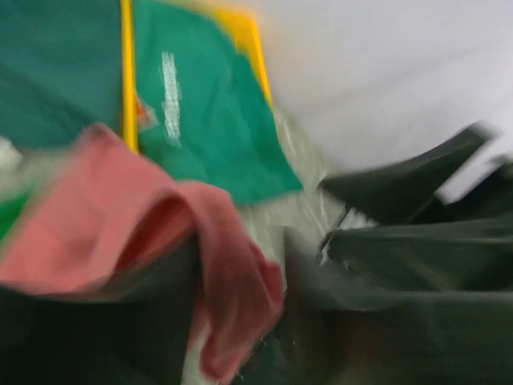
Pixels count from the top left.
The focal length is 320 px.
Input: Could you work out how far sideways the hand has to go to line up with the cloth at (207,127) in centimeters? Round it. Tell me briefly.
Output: 7cm to the left, approximately.
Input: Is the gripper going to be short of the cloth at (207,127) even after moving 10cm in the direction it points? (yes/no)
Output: Yes.
